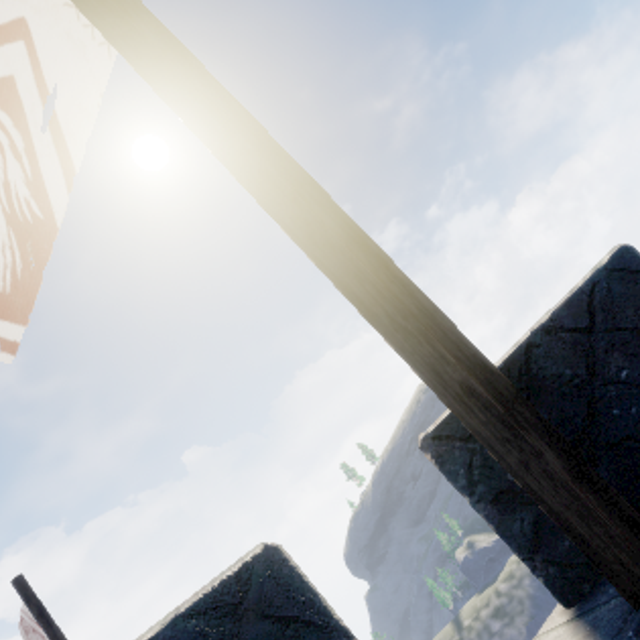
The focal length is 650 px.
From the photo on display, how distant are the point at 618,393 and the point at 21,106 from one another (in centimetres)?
341

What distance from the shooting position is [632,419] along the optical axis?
8.82ft

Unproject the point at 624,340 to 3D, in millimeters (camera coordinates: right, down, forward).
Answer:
(1380, 95, 2755)

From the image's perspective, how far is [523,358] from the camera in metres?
2.88

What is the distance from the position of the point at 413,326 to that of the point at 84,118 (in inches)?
83.2

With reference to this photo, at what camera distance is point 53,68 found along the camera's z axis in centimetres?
351

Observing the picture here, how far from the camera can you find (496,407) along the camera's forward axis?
2.20 meters

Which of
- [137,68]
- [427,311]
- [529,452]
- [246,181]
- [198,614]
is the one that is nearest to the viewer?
[198,614]

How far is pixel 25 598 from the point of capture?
1162 cm

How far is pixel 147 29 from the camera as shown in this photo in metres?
2.93

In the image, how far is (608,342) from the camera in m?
2.78

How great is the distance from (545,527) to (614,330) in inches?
36.7

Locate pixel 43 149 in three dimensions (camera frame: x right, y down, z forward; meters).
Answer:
(-1.43, -0.90, 3.73)

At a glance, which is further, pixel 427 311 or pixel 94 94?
pixel 94 94

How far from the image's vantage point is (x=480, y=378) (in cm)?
225

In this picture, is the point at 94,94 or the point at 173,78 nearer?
the point at 173,78

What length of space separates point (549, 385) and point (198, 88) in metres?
1.97

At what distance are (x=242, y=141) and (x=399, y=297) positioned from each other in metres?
0.92

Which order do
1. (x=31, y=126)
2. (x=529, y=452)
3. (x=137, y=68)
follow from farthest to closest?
1. (x=31, y=126)
2. (x=137, y=68)
3. (x=529, y=452)

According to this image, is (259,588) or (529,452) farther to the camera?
(529,452)

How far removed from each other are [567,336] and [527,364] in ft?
0.74

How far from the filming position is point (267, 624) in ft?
6.32

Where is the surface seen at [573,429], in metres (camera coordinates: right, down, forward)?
(1.14, 0.49, 2.76)
